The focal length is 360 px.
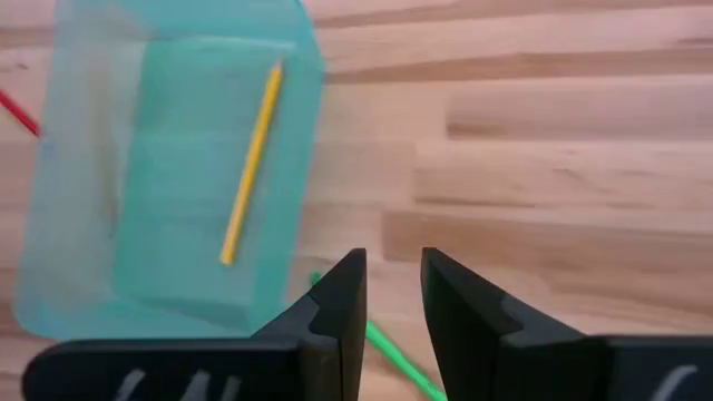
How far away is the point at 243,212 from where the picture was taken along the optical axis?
0.300 metres

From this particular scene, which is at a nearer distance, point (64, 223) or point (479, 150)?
point (479, 150)

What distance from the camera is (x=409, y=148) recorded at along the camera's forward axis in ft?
0.889

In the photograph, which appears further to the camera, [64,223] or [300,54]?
[64,223]

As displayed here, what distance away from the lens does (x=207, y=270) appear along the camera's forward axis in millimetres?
307

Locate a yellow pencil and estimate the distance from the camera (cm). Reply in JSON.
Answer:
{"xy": [251, 162], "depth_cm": 29.6}

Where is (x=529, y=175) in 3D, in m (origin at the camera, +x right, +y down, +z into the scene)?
(0.117, -0.019, 0.255)

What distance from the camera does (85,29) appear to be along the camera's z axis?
334 millimetres

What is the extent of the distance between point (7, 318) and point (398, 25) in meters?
0.456

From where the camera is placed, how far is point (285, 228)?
0.959 feet

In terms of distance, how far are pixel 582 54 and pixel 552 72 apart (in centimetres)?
2.4

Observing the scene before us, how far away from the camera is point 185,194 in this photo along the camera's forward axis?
0.313 meters

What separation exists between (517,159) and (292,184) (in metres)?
0.171

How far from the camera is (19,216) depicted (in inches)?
13.75

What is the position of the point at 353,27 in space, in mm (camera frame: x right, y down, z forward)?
(-8, -136, 280)

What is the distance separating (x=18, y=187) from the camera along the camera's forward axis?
350 millimetres

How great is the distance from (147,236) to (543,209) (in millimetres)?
327

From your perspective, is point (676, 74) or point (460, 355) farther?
point (676, 74)

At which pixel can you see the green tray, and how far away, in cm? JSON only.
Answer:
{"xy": [100, 223], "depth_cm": 32.7}
